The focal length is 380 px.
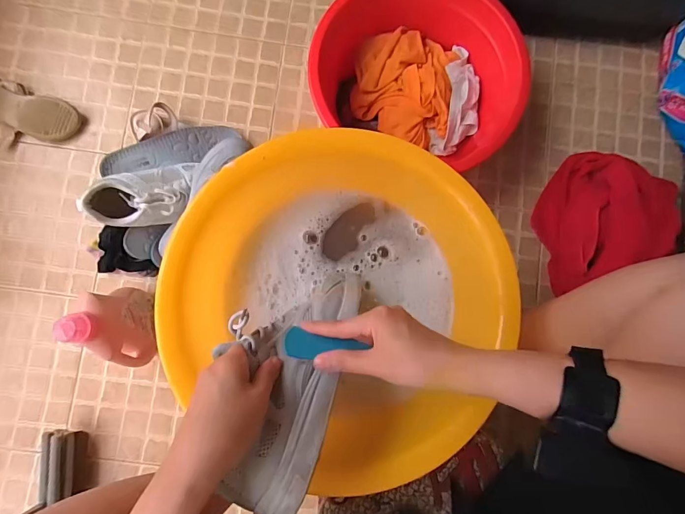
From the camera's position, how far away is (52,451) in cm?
68.0

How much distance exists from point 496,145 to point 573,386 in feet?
1.600

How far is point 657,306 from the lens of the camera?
346 mm

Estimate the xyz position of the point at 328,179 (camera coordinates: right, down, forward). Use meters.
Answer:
(-0.019, -0.102, 0.511)

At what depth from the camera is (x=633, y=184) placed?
743 millimetres

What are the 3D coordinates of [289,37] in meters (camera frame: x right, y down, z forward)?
(-0.118, -0.485, 0.849)

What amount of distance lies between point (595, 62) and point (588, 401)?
2.809ft

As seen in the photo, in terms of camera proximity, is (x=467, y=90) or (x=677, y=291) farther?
(x=467, y=90)

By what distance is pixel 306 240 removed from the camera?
0.511m

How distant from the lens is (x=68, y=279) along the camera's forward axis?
766mm

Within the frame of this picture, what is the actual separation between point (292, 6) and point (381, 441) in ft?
2.908

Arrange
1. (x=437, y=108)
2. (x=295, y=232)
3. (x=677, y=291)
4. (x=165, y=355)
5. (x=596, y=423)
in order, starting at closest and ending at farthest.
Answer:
(x=596, y=423), (x=677, y=291), (x=165, y=355), (x=295, y=232), (x=437, y=108)

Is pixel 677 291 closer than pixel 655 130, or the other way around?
pixel 677 291

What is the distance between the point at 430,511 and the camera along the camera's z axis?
473 mm

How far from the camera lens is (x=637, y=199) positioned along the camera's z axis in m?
0.734

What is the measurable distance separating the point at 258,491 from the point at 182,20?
91.5 centimetres

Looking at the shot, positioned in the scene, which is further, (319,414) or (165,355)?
(165,355)

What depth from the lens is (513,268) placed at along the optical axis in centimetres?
41.5

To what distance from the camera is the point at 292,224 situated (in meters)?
0.509

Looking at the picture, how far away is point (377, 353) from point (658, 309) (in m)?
0.253

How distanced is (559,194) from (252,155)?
66.2cm

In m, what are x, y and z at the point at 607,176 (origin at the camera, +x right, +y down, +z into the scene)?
(0.527, -0.160, 0.764)

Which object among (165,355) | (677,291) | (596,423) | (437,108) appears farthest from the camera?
(437,108)
